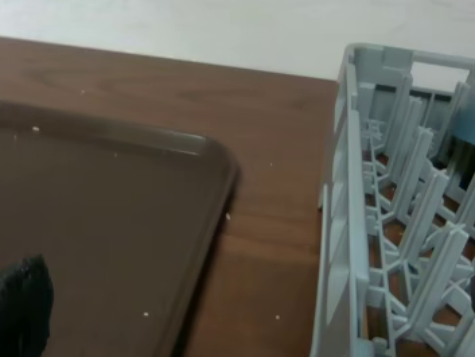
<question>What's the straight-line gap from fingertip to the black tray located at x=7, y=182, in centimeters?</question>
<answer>34 cm</answer>
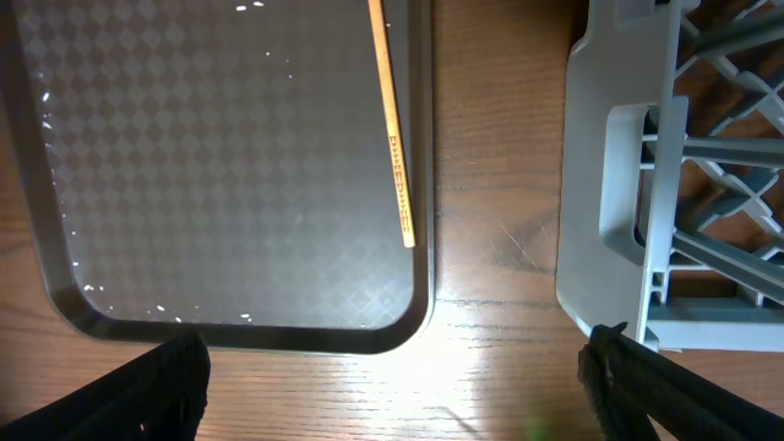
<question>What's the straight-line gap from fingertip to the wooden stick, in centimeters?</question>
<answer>17 cm</answer>
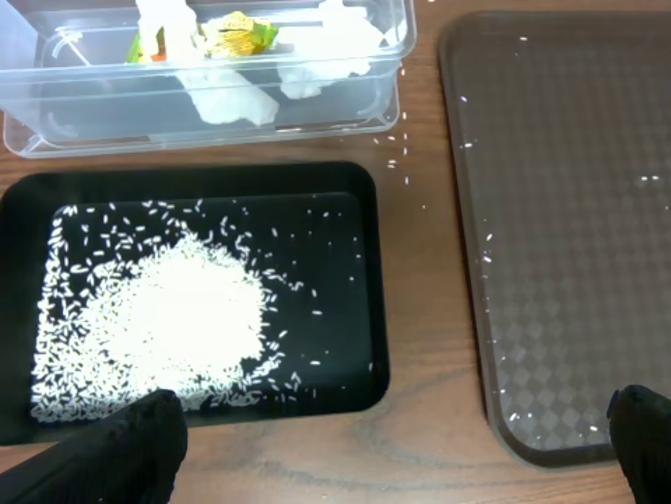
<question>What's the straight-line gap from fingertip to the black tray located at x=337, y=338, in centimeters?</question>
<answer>27 cm</answer>
